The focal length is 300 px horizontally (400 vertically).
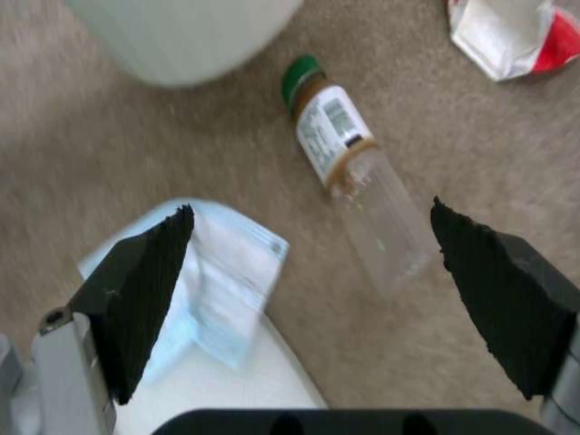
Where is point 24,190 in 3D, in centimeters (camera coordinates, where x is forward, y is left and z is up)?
(26.6, 24.5, 2.0)

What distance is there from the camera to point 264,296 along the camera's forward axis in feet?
0.741

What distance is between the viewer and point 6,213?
0.848 feet

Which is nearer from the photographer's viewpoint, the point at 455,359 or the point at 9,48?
the point at 455,359

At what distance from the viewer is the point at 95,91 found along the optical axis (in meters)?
0.303

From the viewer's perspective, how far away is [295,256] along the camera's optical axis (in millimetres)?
252

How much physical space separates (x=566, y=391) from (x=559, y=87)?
352 millimetres

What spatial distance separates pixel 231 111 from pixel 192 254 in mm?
131

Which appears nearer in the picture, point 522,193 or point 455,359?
point 455,359

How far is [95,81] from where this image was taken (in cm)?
30.8

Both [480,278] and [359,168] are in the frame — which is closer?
[480,278]

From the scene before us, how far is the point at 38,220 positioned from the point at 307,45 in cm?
28.8

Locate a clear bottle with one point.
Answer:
(344, 156)

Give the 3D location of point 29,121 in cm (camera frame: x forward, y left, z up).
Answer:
(29.0, 26.2, 7.4)

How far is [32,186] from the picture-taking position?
0.268 m

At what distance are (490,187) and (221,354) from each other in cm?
26.2

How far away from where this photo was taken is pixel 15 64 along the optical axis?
0.312 m

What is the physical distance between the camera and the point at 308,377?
0.707 ft
